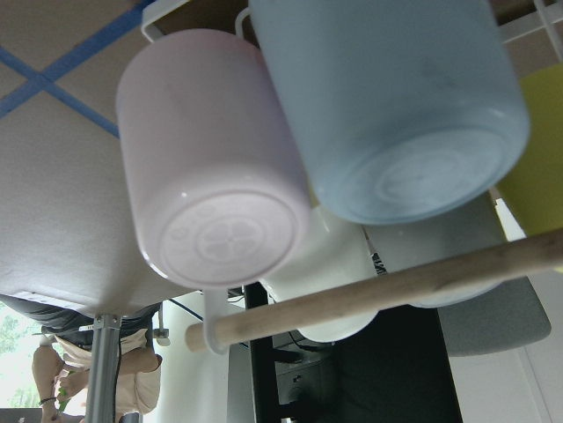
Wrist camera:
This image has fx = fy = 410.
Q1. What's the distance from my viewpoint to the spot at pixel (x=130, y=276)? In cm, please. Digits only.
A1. 56.1

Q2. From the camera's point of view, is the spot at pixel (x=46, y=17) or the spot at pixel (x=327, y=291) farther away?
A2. spot at pixel (x=46, y=17)

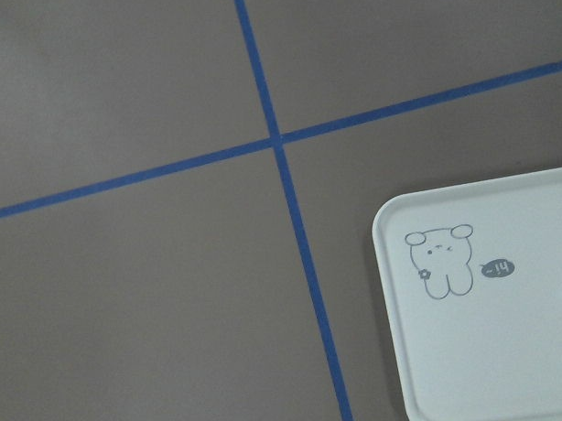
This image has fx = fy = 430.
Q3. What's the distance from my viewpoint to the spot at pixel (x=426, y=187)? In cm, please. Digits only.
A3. 39.4

